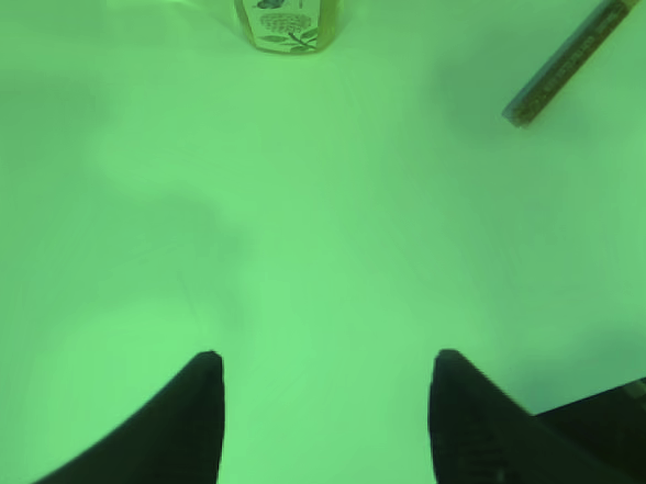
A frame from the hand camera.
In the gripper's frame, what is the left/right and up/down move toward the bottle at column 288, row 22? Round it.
left 1 in, then up 3 in
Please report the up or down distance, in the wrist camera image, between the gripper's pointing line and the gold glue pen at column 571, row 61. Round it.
up 2 in
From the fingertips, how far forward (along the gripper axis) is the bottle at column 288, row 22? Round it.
8 in
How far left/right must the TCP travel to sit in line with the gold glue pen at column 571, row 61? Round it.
right 6 in
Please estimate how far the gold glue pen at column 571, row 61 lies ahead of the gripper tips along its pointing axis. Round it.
10 in
